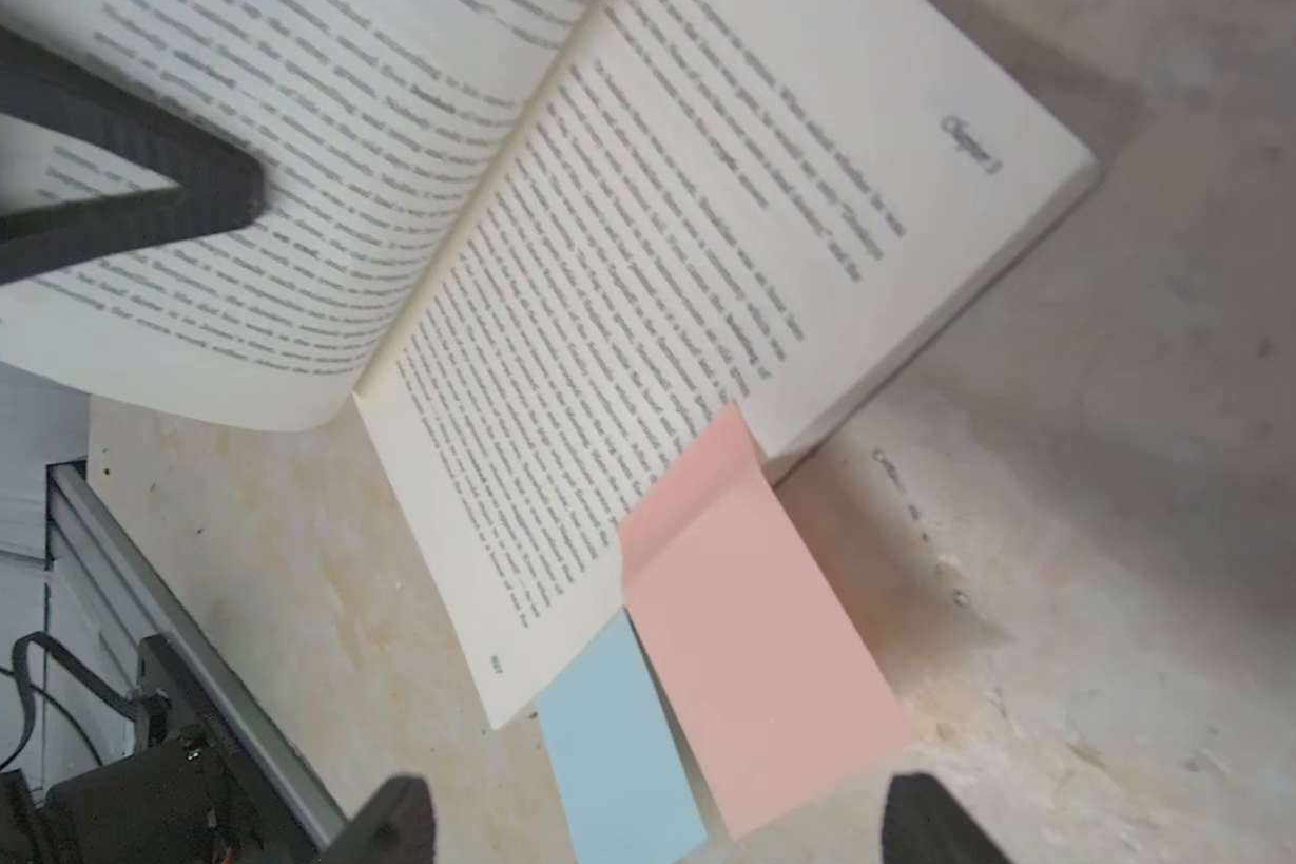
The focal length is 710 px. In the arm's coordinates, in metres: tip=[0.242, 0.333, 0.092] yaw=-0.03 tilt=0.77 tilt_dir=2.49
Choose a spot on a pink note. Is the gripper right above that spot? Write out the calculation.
Pink note: at (761, 642)
Going straight down, the gripper lands at: (845, 634)
Offset right in the picture ~ -0.019 m
Offset up in the picture ~ -0.007 m
Picture right, in the arm's axes = (cos(yaw), sin(yaw)) = (cos(-0.03), sin(-0.03)) = (1.000, -0.030)
Picture up, in the arm's axes = (-sin(yaw), cos(yaw)) = (0.030, 1.000)
Move = offset right * picture right + offset up * picture up = -0.019 * (1.000, -0.030) + (-0.007) * (0.030, 1.000) = (-0.019, -0.006) m
Goal = tip + move = (0.242, 0.333) + (-0.019, -0.006) = (0.223, 0.327) m
Distance to move = sqrt((-0.019)**2 + (-0.006)**2) = 0.01992 m
Lined up (within 0.02 m)? 0.01992 < 0.02, so yes
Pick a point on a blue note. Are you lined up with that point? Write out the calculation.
Blue note: at (626, 772)
Going straight down, the gripper lands at: (845, 634)
Offset right in the picture ~ -0.064 m
Offset up in the picture ~ -0.054 m
Picture right, in the arm's axes = (cos(yaw), sin(yaw)) = (cos(-0.03), sin(-0.03)) = (1.000, -0.030)
Picture up, in the arm's axes = (-sin(yaw), cos(yaw)) = (0.030, 1.000)
Move = offset right * picture right + offset up * picture up = -0.064 * (1.000, -0.030) + (-0.054) * (0.030, 1.000) = (-0.066, -0.052) m
Goal = tip + move = (0.242, 0.333) + (-0.066, -0.052) = (0.176, 0.281) m
Distance to move = sqrt((-0.066)**2 + (-0.052)**2) = 0.084 m
Lined up (within 0.02 m)? 0.084 >= 0.02, so no
